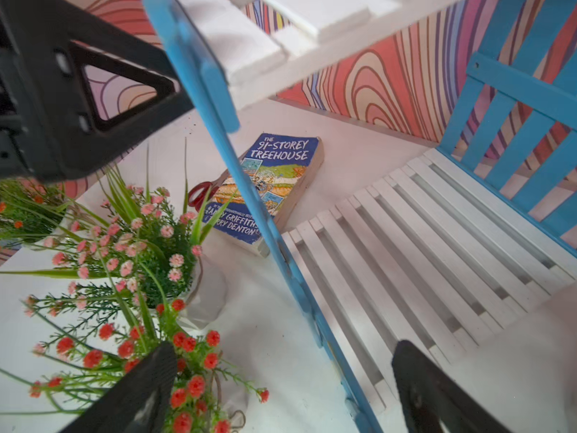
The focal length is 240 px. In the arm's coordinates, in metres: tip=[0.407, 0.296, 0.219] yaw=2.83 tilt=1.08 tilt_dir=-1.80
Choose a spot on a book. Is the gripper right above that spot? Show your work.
Book: pixel (282, 161)
Going straight down, the gripper lands at: (318, 382)
Offset right in the picture ≈ -0.038 m
Offset up in the picture ≈ 0.291 m
Picture right, in the arm's axes = (cos(yaw), sin(yaw)) = (cos(2.83), sin(2.83)) = (-0.952, 0.307)
Picture up, in the arm's axes = (-sin(yaw), cos(yaw)) = (-0.307, -0.952)
Move = offset right × picture right + offset up × picture up = -0.038 × (-0.952, 0.307) + 0.291 × (-0.307, -0.952) = (-0.053, -0.289) m
Goal = tip + move = (0.407, 0.296) + (-0.053, -0.289) = (0.354, 0.007) m
Length of the move = √((-0.053)² + (-0.289)²) = 0.294 m
Lined up (within 0.02 m)? 0.294 ≥ 0.02, so no
